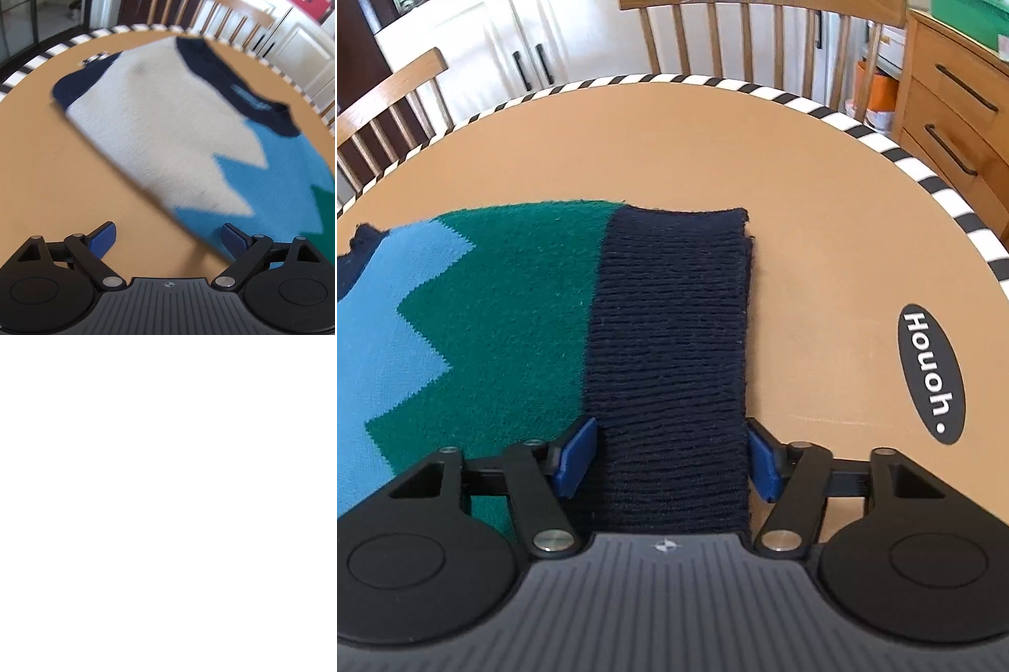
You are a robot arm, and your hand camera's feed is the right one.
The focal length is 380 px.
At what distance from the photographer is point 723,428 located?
143mm

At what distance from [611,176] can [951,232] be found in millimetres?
269

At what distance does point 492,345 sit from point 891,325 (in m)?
0.219

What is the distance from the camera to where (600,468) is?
0.461ft

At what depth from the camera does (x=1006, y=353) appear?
0.542 feet

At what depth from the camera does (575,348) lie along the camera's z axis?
0.179 m

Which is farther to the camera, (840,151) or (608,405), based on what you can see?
(840,151)

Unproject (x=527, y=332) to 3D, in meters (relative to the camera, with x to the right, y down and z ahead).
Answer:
(-0.075, -0.002, 0.190)

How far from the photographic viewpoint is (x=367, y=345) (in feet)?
0.682

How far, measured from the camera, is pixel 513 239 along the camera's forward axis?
0.210m

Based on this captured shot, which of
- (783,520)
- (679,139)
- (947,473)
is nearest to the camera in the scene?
(783,520)

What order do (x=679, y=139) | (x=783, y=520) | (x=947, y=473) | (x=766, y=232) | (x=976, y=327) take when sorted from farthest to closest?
1. (x=679, y=139)
2. (x=766, y=232)
3. (x=976, y=327)
4. (x=947, y=473)
5. (x=783, y=520)

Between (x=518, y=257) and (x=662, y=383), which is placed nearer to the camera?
(x=662, y=383)

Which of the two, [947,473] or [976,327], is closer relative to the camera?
[947,473]

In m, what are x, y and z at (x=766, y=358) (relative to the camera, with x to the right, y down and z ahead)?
(0.048, 0.011, 0.193)

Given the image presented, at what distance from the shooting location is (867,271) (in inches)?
8.32

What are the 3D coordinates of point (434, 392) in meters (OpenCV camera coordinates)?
(-0.135, 0.030, 0.187)

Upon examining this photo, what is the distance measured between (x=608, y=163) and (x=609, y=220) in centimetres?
13.7

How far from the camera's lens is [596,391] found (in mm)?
161

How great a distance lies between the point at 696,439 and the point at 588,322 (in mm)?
78

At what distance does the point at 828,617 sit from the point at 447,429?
0.198 m

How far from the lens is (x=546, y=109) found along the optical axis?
1.344 feet

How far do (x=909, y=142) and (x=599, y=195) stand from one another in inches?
31.22
